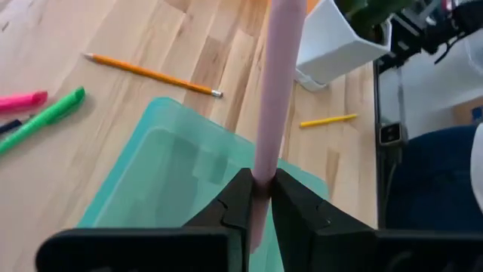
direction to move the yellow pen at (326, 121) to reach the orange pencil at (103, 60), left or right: left
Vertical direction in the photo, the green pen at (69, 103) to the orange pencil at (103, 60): up.
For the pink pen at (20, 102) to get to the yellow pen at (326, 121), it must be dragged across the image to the right.
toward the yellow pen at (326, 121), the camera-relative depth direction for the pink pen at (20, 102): farther
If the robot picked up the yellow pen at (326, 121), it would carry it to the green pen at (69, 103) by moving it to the left in the frame.
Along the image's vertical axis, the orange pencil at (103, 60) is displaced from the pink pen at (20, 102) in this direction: up.
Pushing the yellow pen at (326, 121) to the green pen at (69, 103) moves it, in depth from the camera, closer
